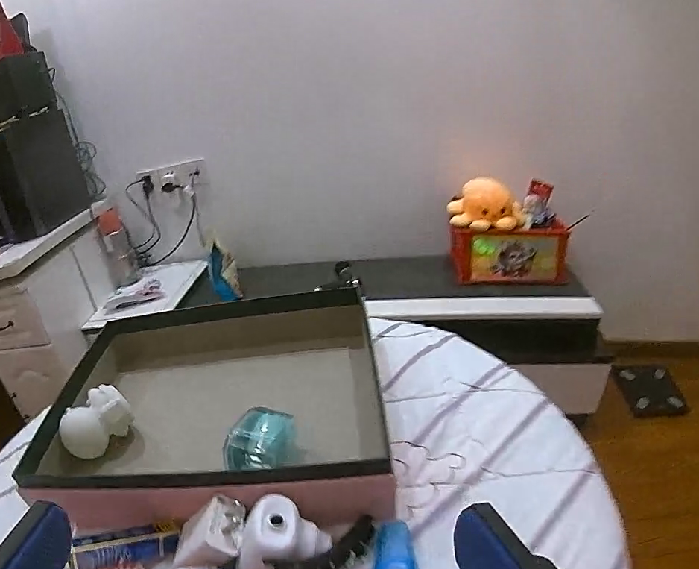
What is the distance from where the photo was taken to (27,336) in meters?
1.037

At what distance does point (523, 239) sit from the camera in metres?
1.190

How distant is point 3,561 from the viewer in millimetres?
57

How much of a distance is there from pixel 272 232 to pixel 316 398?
1118 mm

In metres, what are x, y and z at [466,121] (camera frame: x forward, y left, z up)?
(1.281, -0.357, 0.490)

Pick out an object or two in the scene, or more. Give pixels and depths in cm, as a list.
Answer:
- teal container (261, 441): 29.0 cm
- round striped table (492, 433): 33.9 cm
- white figurine (97, 426): 32.8 cm
- white bottle (273, 538): 22.1 cm
- pink box (343, 497): 26.3 cm

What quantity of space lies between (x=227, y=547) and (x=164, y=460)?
0.133 m

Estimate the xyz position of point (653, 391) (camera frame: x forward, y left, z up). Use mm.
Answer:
(1331, -1089, -298)

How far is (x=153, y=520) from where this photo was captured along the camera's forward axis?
0.866 ft

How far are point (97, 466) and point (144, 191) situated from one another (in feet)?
4.135

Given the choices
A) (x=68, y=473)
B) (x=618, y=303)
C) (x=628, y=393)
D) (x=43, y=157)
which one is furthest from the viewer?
(x=618, y=303)

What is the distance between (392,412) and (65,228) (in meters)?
1.196

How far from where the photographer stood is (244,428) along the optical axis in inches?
11.59

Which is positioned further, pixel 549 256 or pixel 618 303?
pixel 618 303

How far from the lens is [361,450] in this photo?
333mm

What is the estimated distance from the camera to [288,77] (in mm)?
1255

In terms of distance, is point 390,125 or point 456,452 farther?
point 390,125

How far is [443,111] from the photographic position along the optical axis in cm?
127.6
